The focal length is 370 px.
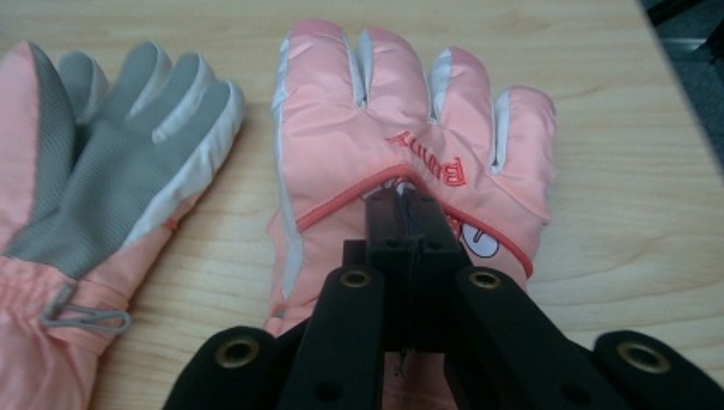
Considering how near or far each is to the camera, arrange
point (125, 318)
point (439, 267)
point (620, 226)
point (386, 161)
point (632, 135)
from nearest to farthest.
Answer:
point (439, 267)
point (386, 161)
point (125, 318)
point (620, 226)
point (632, 135)

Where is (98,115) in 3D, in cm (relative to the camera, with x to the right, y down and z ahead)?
(-14.0, -4.8, 19.6)

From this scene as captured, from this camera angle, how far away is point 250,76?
24.6 cm

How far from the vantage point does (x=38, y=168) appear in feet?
0.533

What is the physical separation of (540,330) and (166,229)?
0.543 feet

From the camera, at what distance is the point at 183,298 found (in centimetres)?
16.8

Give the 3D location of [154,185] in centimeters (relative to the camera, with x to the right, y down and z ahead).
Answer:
(-9.6, -0.9, 17.2)

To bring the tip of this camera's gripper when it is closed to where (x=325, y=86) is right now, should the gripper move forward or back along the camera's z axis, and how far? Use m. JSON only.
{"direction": "forward", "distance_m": 0.025}

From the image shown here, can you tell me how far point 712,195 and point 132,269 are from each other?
0.267 metres

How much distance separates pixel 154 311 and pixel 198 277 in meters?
0.023

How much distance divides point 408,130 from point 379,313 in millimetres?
79

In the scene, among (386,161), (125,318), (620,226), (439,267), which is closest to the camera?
(439,267)

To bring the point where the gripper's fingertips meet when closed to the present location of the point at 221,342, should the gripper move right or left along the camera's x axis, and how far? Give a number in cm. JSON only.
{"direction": "left", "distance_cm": 3.1}

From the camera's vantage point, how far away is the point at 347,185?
120 mm

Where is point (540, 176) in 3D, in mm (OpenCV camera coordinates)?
(64, -10, 132)

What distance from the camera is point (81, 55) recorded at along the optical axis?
8.69 inches

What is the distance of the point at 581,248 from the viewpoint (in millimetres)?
165

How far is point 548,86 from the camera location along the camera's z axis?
219 mm

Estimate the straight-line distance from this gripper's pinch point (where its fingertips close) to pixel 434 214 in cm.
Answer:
2.2

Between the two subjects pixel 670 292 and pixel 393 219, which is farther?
pixel 670 292

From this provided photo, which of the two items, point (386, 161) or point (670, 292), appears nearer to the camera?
point (386, 161)

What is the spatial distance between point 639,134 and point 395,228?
18.2 cm

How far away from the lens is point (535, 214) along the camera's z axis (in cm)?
12.6

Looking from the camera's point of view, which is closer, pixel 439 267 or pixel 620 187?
pixel 439 267

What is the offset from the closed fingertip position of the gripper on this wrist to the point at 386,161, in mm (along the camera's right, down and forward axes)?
(-1, -20, 5)

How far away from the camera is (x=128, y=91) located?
208mm
